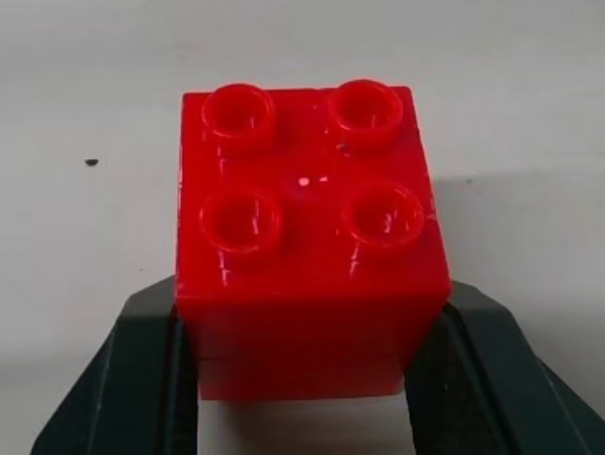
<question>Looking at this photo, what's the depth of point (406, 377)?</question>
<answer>about 0.090 m</answer>
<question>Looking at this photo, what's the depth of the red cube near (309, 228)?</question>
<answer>about 0.078 m</answer>
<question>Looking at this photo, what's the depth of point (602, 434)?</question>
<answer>about 0.067 m</answer>
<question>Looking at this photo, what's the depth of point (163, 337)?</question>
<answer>about 0.072 m</answer>
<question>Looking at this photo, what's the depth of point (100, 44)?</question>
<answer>about 0.138 m</answer>
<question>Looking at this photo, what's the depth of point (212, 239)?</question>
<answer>about 0.073 m</answer>
